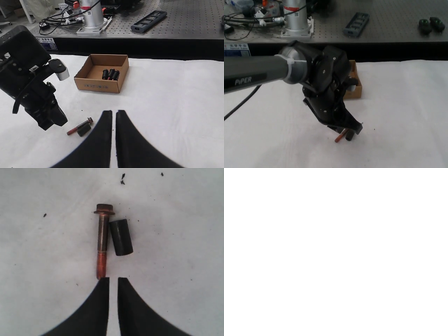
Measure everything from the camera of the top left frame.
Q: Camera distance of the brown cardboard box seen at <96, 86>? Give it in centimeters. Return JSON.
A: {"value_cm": 53.9}
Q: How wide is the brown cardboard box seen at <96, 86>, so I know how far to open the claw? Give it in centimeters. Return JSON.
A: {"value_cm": 16.0}
